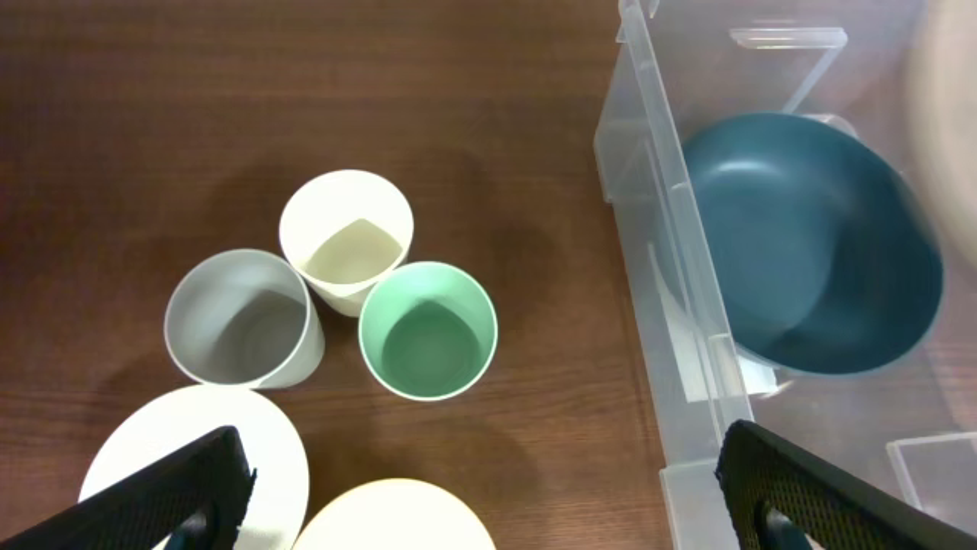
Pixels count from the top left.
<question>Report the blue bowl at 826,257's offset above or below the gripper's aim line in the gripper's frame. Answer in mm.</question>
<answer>85 millimetres down</answer>
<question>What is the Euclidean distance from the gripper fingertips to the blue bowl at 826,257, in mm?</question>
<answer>398 millimetres</answer>
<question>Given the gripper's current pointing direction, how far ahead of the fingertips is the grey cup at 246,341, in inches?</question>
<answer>8.3 inches</answer>
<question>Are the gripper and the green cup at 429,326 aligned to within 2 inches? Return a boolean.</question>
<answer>false</answer>
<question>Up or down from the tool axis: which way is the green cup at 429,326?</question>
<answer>down</answer>
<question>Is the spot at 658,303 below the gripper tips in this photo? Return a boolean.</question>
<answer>false</answer>
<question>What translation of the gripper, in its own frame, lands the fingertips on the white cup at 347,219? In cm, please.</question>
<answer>9.6 centimetres to the left, 4.1 centimetres down and 24.9 centimetres forward</answer>
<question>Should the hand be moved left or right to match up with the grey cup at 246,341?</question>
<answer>left</answer>
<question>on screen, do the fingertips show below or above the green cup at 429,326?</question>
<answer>below</answer>
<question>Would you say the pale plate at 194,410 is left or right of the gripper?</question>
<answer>left</answer>
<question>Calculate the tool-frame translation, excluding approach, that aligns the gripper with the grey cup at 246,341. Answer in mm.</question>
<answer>164 millimetres to the left and 115 millimetres down</answer>
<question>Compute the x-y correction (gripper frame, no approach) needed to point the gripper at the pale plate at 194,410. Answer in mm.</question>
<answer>173 millimetres to the left and 126 millimetres down</answer>
